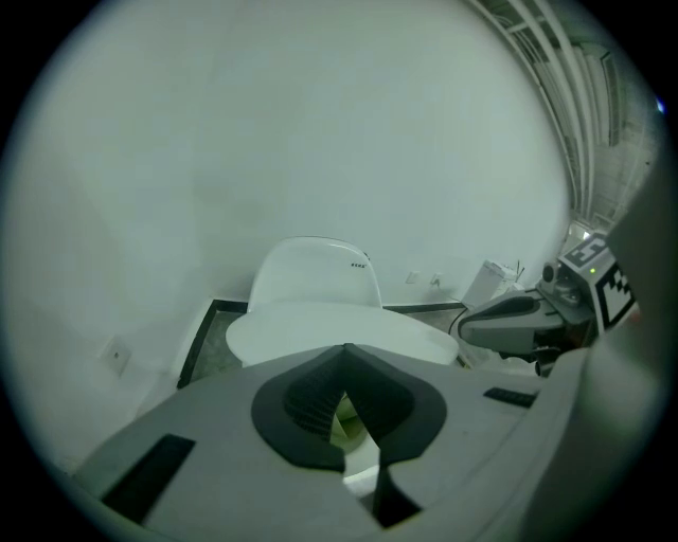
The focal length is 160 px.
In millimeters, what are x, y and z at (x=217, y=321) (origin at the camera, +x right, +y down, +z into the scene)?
(-665, 278, 723)

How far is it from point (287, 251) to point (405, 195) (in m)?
0.585

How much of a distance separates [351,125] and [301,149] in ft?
0.694

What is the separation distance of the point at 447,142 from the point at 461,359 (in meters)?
1.231

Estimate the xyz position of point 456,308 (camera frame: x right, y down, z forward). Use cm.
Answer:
(108.0, 35.7, 127.7)

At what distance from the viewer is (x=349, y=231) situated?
70.5 cm

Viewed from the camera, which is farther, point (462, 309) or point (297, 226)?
point (462, 309)

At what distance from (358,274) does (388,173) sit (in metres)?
0.468

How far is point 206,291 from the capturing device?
2.257 feet

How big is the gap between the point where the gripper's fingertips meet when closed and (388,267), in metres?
0.791

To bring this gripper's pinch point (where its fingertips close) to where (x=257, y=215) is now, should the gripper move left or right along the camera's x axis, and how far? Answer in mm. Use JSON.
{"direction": "left", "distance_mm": 341}

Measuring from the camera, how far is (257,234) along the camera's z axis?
2.059 ft

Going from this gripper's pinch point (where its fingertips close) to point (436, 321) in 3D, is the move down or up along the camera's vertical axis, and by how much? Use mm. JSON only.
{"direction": "down", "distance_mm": 344}

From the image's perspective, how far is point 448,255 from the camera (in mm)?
909

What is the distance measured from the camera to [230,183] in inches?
19.65

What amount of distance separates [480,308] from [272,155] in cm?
70.8

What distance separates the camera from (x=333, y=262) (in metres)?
0.451

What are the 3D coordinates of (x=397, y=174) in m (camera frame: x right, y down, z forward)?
(0.249, -0.417, 0.607)

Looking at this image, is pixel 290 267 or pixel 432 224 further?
pixel 432 224

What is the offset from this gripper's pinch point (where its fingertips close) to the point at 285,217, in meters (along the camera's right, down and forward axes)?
(-0.232, -0.271, 0.508)

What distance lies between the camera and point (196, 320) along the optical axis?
580 millimetres

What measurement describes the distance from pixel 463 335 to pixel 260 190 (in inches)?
27.72

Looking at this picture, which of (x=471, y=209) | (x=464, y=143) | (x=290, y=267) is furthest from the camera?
(x=471, y=209)

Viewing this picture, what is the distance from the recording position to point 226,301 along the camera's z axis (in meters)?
0.751

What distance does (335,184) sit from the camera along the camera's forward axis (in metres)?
0.589

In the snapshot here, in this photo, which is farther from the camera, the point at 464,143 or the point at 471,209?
the point at 471,209

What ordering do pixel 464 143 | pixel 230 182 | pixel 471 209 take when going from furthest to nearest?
pixel 471 209 → pixel 464 143 → pixel 230 182
